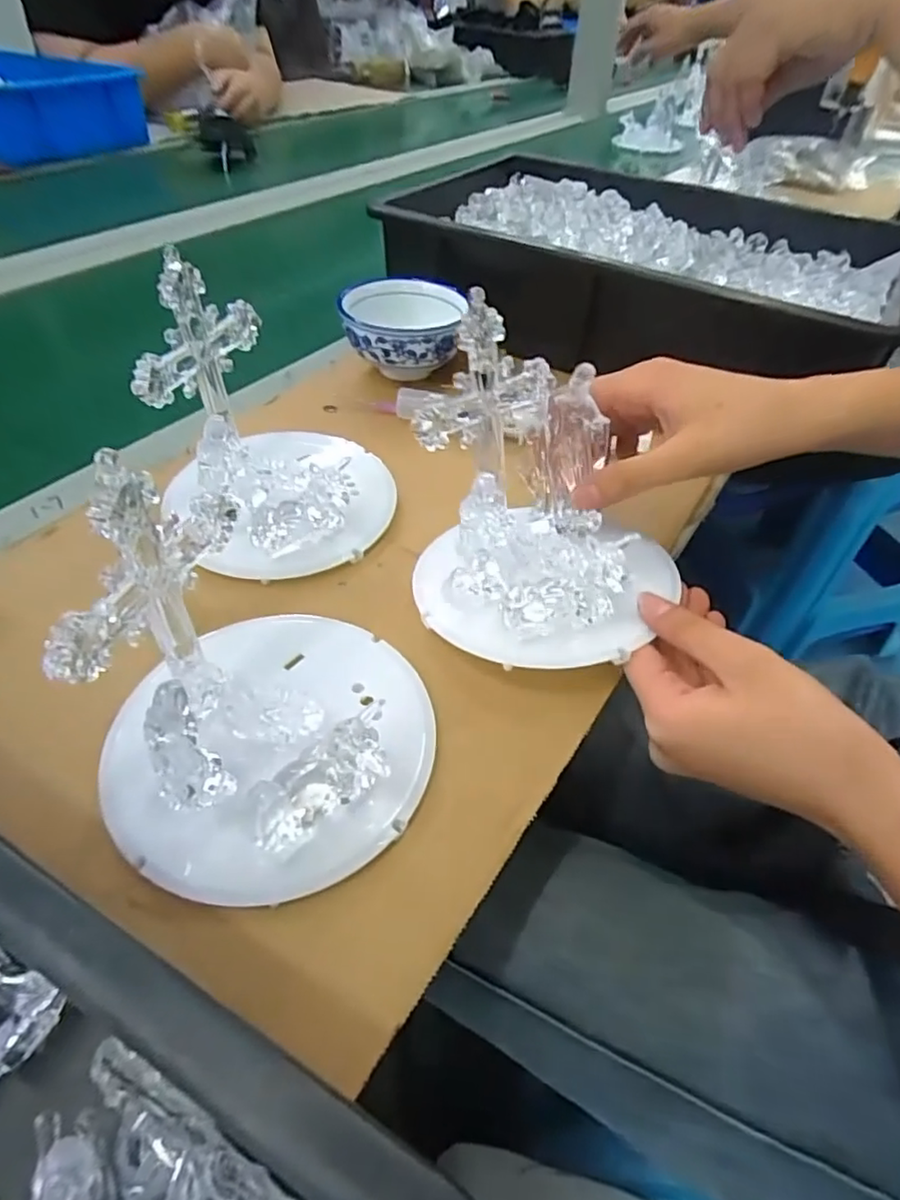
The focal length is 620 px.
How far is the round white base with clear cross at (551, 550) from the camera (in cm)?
27.9
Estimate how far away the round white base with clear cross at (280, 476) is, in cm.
32.4
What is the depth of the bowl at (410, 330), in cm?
47.8
